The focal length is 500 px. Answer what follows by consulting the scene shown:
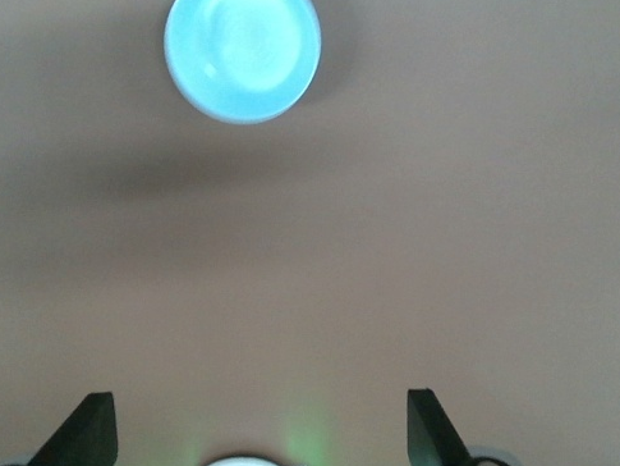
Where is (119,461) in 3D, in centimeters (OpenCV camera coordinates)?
(-26.6, 31.9, 68.8)

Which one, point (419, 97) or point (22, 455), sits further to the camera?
point (22, 455)

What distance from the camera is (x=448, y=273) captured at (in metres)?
0.552

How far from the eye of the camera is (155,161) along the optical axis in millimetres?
473

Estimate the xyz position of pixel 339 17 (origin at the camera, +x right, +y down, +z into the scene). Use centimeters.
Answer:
(2.5, -18.4, 41.6)

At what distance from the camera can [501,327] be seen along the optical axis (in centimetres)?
59.4

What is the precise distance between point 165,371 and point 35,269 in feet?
0.642

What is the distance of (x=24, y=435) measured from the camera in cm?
65.5

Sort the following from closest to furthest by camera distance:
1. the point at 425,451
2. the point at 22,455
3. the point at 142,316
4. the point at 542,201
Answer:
the point at 425,451
the point at 542,201
the point at 142,316
the point at 22,455

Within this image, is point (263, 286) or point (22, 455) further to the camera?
point (22, 455)

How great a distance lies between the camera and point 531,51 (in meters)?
0.437

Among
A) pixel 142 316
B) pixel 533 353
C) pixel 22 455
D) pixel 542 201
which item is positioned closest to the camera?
pixel 542 201

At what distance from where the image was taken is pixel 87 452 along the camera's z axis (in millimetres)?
129

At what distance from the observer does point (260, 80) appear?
43.3cm

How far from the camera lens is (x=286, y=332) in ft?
1.916

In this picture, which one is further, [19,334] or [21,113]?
[19,334]

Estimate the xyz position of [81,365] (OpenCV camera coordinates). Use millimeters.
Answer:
(-279, 161, 597)

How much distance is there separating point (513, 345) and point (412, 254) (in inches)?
7.49

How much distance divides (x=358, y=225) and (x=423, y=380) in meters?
0.244

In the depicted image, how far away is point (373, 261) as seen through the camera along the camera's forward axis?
0.540 metres

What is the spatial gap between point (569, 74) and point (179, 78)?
13.61 inches

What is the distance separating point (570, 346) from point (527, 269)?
5.45 inches

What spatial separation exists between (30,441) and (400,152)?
61.6 cm
